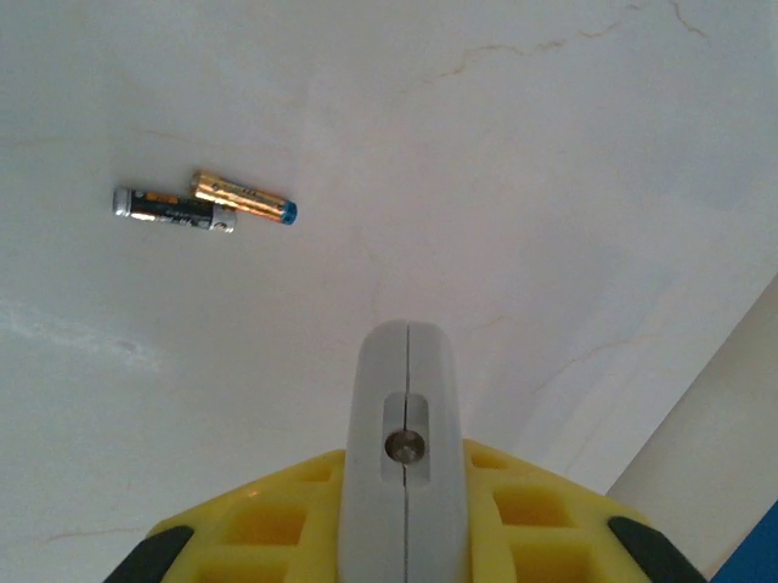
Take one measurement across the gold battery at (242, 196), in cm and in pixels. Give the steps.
Real size ≈ 4.3 cm
Endpoints: (191, 181), (297, 213)
Apparent size = √((297 - 191)² + (213 - 181)²) = 111 px
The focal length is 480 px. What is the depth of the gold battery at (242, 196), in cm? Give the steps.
Depth = focal length · real size / apparent size = 480 · 4.3 / 111 = 18.6 cm
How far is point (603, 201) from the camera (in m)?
0.324
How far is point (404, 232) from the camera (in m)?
0.246
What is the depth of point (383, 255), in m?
0.246
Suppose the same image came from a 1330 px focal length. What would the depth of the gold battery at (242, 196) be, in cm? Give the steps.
Depth = focal length · real size / apparent size = 1330 · 4.3 / 111 = 51.5 cm
